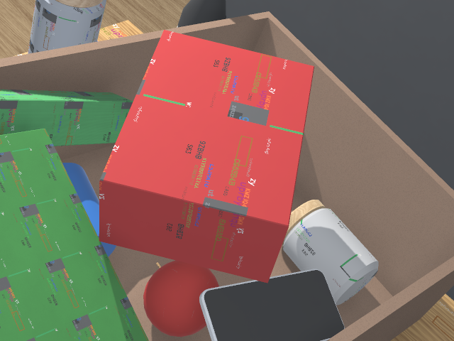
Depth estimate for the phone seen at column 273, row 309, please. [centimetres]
66.5
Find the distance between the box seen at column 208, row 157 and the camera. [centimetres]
57.2
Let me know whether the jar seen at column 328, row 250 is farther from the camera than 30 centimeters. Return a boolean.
true
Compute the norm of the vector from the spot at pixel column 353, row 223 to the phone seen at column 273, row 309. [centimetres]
22.1
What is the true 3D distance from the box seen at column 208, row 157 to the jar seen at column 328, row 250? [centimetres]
24.2
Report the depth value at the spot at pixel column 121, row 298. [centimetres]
59.1
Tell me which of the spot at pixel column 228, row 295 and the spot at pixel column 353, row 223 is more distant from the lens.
spot at pixel column 353, row 223
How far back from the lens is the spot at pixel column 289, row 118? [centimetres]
61.8
